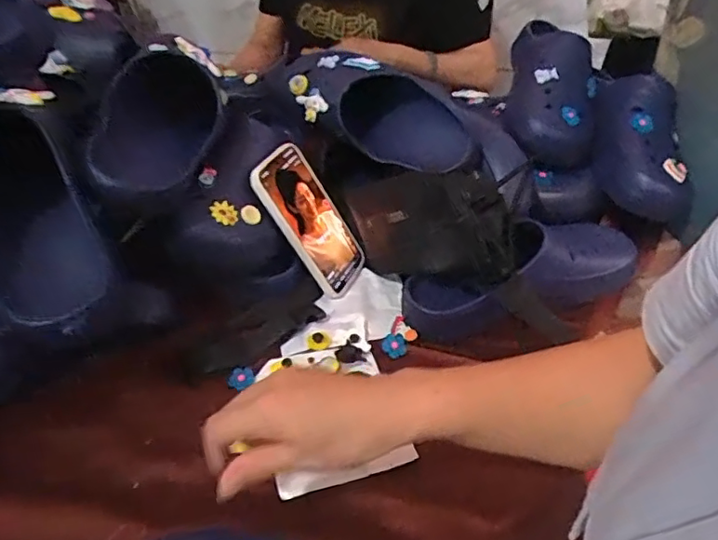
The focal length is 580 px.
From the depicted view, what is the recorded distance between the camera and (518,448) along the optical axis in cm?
40.3

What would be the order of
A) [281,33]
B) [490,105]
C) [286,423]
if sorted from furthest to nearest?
[281,33]
[490,105]
[286,423]

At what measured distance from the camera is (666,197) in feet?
2.40

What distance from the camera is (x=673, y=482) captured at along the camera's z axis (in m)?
0.22

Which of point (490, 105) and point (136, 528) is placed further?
point (490, 105)

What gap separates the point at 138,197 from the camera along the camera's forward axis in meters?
0.51

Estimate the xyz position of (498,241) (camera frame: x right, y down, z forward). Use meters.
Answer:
(0.141, -0.029, 0.591)

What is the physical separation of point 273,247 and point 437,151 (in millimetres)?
260

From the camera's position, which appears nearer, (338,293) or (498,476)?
(498,476)

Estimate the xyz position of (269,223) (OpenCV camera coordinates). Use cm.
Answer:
(-9.3, -4.8, 60.2)

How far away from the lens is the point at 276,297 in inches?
24.54

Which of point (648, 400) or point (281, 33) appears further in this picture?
point (281, 33)

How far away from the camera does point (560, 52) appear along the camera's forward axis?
73.0 cm

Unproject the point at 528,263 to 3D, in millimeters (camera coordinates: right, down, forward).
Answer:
(170, -6, 581)

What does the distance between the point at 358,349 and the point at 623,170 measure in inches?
16.34

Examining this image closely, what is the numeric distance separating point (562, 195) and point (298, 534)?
51.1 centimetres

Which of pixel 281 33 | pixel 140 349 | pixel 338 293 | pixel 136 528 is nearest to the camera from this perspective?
pixel 136 528

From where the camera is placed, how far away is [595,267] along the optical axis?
2.024ft

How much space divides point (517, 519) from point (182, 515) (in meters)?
0.26

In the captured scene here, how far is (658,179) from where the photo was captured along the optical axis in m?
0.72

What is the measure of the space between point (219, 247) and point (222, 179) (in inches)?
2.95

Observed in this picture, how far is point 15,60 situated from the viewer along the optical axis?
0.55 m

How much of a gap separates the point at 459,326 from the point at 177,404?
0.28 meters
